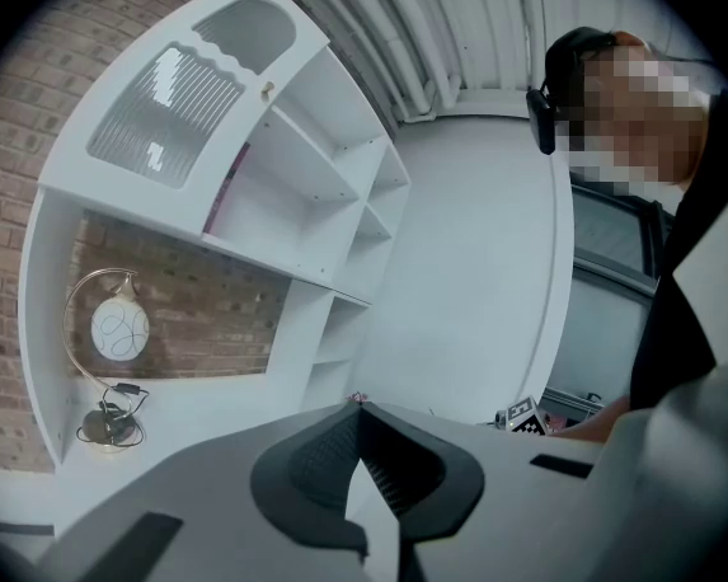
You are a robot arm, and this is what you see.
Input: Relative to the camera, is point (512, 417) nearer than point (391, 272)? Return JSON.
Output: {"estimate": true}
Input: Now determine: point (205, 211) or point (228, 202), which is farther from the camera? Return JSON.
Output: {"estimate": "point (228, 202)"}
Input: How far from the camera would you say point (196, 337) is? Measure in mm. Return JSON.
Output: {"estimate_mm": 532}
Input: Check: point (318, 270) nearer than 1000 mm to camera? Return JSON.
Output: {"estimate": true}
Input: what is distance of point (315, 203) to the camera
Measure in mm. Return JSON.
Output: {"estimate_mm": 745}
